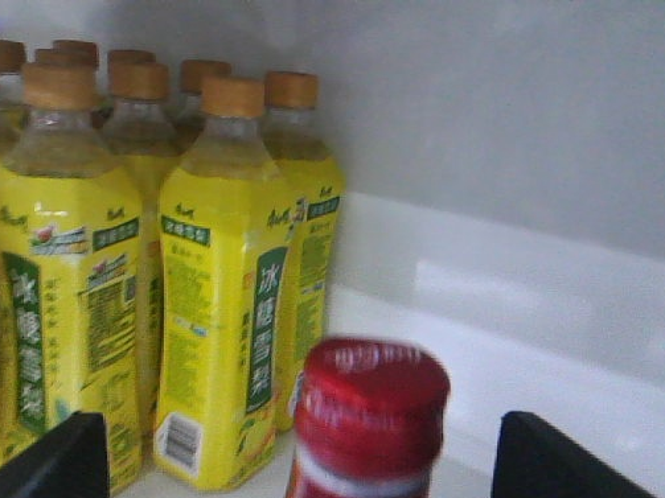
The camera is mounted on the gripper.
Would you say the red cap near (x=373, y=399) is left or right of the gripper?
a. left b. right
b

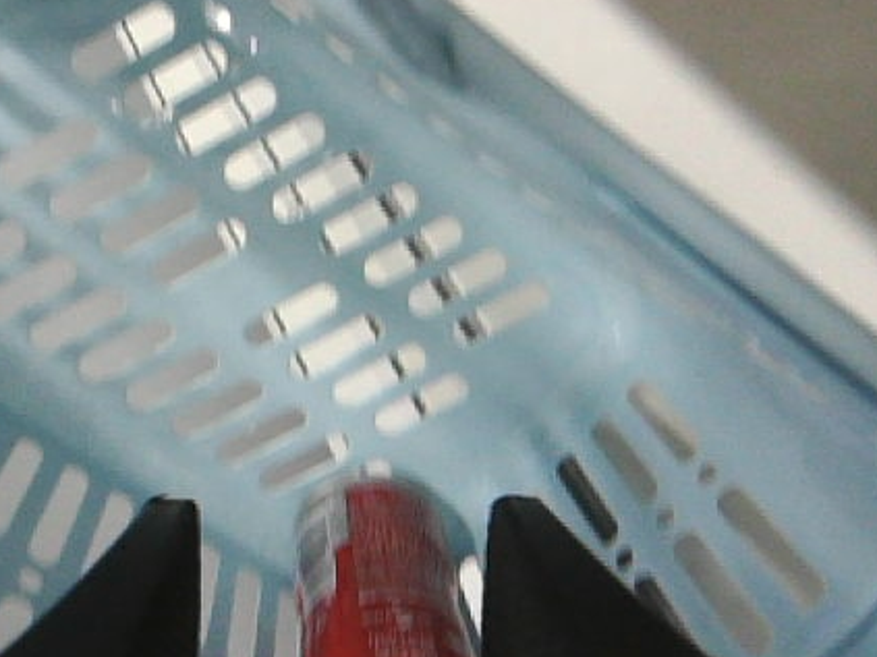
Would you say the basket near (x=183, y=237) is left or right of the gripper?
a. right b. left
b

